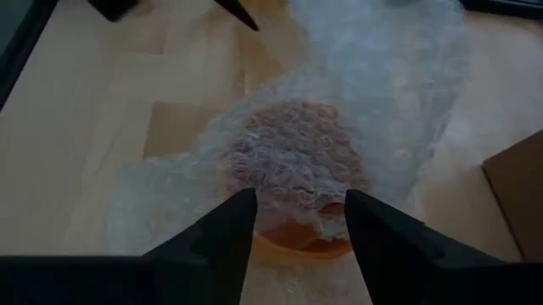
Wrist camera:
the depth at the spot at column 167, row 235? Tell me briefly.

Roughly 20.4 centimetres from the viewpoint.

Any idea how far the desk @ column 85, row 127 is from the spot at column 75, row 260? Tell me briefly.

Roughly 24.9 centimetres.

